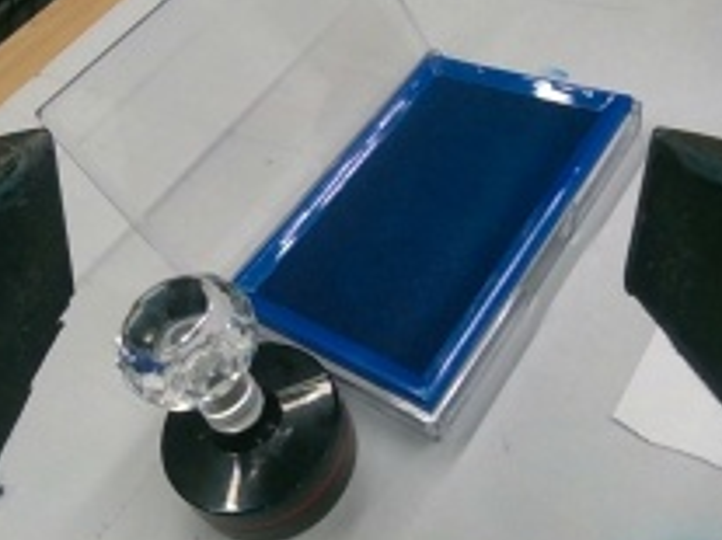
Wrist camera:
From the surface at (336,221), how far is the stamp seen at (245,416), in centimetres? 8.6
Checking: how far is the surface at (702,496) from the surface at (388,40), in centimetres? 19.7
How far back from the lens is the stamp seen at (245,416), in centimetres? 20.0
